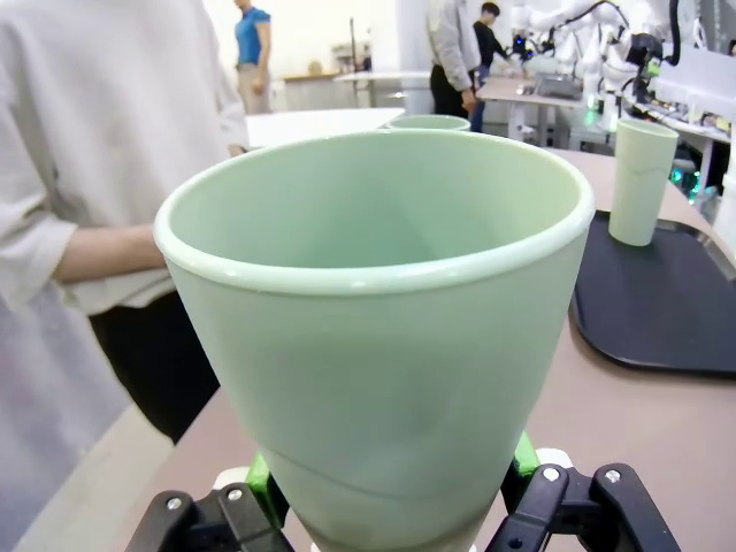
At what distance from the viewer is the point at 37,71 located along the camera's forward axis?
31.0 cm

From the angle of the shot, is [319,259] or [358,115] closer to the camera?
[319,259]

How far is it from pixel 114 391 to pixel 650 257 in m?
1.871

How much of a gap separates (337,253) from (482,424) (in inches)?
2.58

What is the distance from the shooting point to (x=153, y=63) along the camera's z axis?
0.443m

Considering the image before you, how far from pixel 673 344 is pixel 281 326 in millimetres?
415

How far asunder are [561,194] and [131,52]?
54.4cm

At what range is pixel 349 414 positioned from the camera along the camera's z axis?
0.197ft

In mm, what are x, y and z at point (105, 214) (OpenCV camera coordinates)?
(-314, -84, 434)

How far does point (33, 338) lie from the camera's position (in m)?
1.385

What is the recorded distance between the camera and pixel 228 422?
0.996ft

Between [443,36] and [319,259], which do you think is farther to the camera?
[443,36]

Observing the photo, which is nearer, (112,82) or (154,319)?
(112,82)

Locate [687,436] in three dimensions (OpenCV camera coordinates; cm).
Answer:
(24.9, 11.8, 24.2)

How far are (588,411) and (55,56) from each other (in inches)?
24.72

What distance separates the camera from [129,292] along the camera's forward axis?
47.2 centimetres

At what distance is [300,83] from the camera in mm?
3925

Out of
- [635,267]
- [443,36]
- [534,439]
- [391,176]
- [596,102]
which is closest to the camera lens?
[391,176]

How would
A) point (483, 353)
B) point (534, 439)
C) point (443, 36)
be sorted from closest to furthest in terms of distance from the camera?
point (483, 353) → point (534, 439) → point (443, 36)

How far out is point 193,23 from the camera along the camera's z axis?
0.503 metres

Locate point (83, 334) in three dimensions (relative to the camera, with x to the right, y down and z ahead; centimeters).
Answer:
(-132.3, 23.4, 164.7)

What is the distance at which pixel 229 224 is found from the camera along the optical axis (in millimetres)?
92

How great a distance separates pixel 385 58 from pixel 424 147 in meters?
3.867
